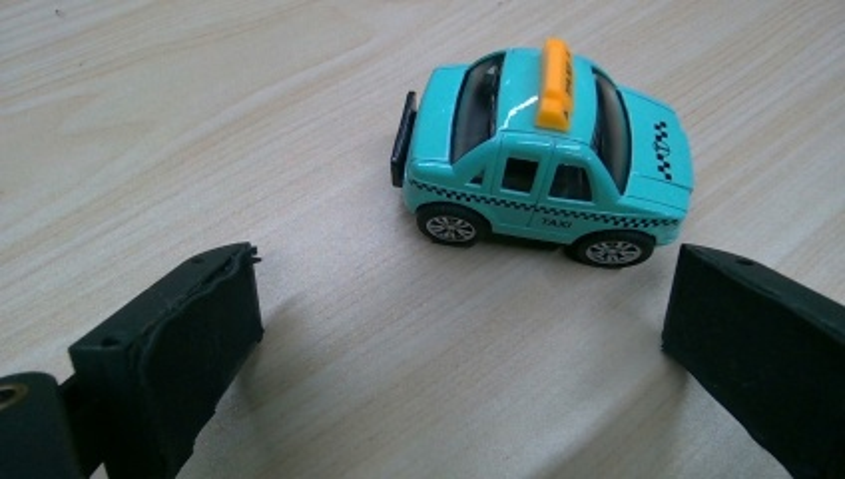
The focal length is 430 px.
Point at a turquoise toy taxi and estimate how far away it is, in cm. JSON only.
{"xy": [543, 158], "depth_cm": 8.6}
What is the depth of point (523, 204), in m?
0.09
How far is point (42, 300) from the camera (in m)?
0.10
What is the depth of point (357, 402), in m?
0.09
